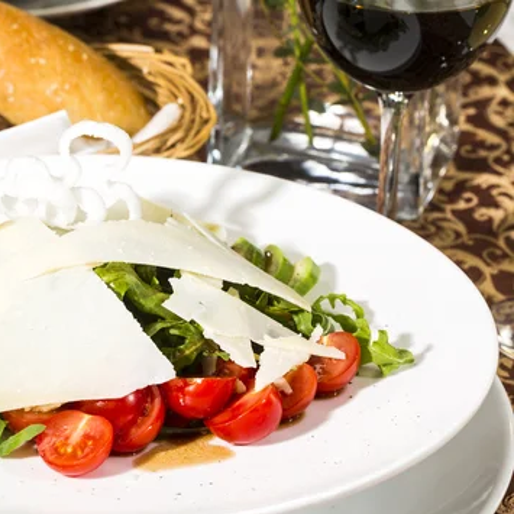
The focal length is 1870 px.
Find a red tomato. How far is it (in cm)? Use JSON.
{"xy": [248, 417], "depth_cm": 63.9}
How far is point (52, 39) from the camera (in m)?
0.99
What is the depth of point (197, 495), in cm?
61.2
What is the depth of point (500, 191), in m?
0.94
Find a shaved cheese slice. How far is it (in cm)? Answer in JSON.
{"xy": [157, 255], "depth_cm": 67.7}
